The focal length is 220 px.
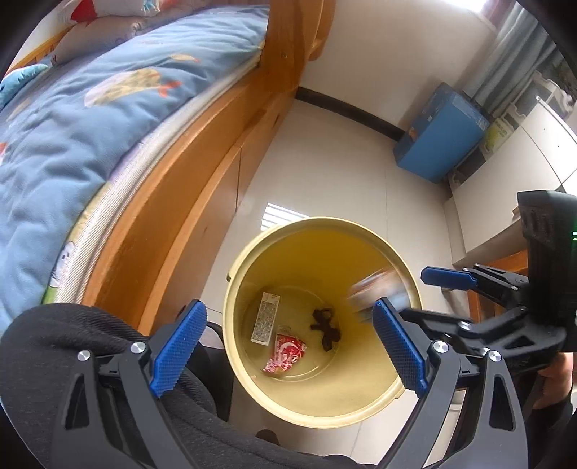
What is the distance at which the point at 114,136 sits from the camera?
0.153 m

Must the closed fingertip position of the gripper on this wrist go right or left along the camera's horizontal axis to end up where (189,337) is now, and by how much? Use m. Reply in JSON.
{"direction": "left", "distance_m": 0.046}

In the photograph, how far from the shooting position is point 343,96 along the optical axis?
883 mm

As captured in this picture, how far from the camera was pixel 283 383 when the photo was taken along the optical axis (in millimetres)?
390

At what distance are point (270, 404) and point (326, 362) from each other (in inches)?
11.74

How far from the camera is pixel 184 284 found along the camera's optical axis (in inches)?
12.90

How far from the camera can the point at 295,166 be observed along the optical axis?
0.734 metres

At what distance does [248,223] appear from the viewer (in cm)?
59.8

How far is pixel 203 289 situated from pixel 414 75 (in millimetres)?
1163

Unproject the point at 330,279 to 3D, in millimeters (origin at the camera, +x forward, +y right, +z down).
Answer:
(452, 86, 79)

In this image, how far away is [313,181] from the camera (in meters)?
0.721

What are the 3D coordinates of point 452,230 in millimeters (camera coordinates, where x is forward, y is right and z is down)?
(772, 710, -44)

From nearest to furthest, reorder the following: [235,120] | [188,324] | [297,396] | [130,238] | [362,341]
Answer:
[188,324], [130,238], [297,396], [235,120], [362,341]

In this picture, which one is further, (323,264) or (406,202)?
(406,202)

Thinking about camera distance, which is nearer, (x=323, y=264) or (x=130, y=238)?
(x=130, y=238)

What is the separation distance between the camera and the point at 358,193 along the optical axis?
0.751m

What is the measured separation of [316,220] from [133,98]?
0.957ft

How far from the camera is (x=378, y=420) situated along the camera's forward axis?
0.419 meters

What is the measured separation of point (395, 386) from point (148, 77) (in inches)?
21.28

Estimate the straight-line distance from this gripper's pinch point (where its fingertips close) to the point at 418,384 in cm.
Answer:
8.9

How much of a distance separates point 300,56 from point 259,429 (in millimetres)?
824

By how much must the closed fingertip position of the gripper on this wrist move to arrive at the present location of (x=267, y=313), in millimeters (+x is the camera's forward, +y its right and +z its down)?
(312, -45, 115)

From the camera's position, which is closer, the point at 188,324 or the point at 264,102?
the point at 188,324

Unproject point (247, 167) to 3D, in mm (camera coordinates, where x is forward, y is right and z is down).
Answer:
(520, -104, -182)

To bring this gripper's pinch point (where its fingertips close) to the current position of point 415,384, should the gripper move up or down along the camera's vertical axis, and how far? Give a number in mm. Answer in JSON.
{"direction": "down", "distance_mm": 18}

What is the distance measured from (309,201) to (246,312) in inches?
15.41

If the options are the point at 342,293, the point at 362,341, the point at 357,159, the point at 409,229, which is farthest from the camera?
the point at 357,159
